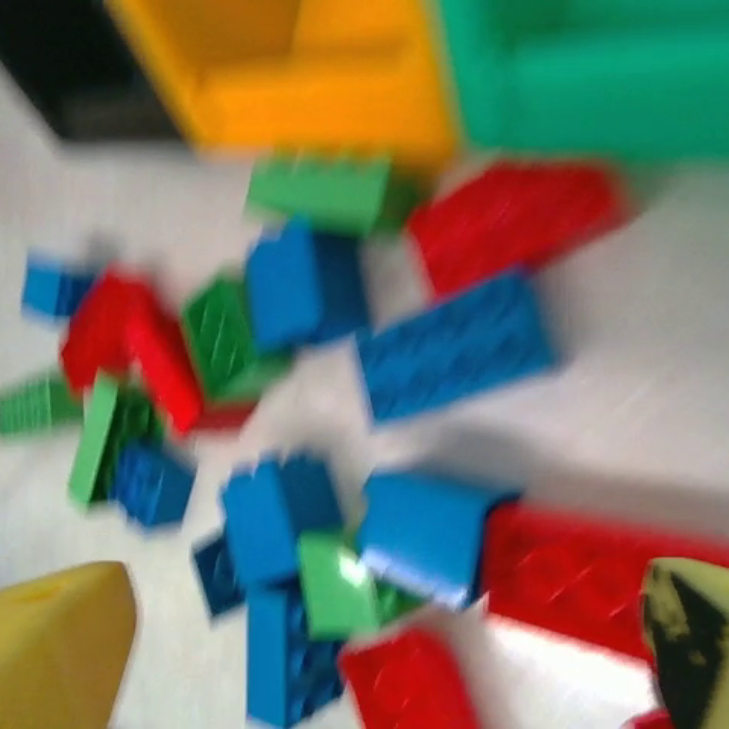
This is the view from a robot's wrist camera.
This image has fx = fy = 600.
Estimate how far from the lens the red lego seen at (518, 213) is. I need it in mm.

Estimated at 177 millimetres.

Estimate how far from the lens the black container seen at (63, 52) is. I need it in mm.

Estimated at 298 millimetres.

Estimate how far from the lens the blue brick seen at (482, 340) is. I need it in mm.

Estimated at 181 millimetres.

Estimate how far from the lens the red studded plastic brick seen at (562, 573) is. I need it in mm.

Estimated at 162 millimetres.

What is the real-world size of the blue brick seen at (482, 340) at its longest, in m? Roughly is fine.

0.06 metres or so.

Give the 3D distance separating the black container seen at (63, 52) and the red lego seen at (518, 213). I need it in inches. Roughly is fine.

10 inches

